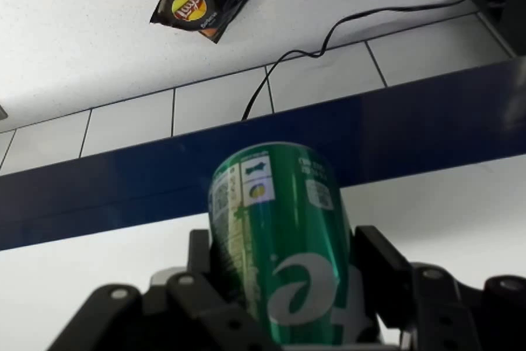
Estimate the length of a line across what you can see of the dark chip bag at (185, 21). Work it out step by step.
True size ≈ 14.9 cm
Endpoints: (150, 21), (230, 21)
Size in the image = 230 − 150 = 80 px
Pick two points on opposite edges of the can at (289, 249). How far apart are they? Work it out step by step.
True size ≈ 4.8 cm
Endpoints: (220, 269), (350, 233)
Size in the image = √((350 − 220)² + (269 − 233)²) = 135 px
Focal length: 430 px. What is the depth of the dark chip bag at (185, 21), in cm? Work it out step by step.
Distance from the camera = focal length × true size / size in the image = 430 × 14.9 / 80 = 80.1 cm
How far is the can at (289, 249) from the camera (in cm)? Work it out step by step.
Distance from the camera = focal length × true size / size in the image = 430 × 4.8 / 135 = 15.3 cm
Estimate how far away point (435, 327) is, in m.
0.091
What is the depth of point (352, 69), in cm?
82.3
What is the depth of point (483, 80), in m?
0.246
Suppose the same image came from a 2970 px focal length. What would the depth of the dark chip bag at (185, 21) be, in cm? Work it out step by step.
Distance from the camera = focal length × true size / size in the image = 2970 × 14.9 / 80 = 553.2 cm
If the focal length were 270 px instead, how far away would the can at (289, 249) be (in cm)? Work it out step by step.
Distance from the camera = focal length × true size / size in the image = 270 × 4.8 / 135 = 9.6 cm
